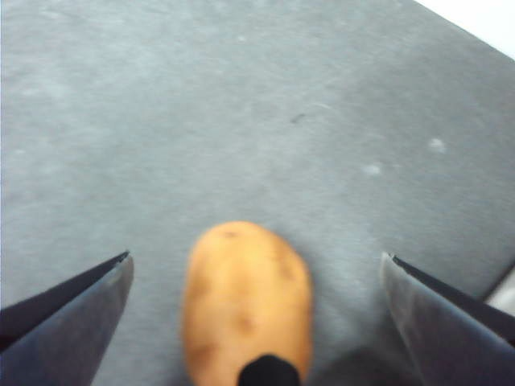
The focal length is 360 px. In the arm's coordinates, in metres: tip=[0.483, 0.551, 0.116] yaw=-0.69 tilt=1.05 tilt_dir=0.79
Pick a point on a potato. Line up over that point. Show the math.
Potato: at (245, 301)
Where the gripper would land: (252, 292)
Error right in the picture ≈ -0.002 m
Error up in the picture ≈ -0.003 m
Picture right, in the arm's axes = (cos(yaw), sin(yaw)) = (cos(-0.69), sin(-0.69)) = (0.771, -0.637)
Picture up, in the arm's axes = (-sin(yaw), cos(yaw)) = (0.637, 0.771)
Move = error right * picture right + error up * picture up = -0.002 * (0.771, -0.637) + (-0.003) * (0.637, 0.771) = (-0.003, -0.001) m
Goal = tip + move = (0.483, 0.551) + (-0.003, -0.001) = (0.480, 0.550) m
Distance to move = sqrt((-0.003)^2 + (-0.001)^2) = 0.003 m
Already lined up (within 0.02 m)? 0.003 < 0.02, so yes
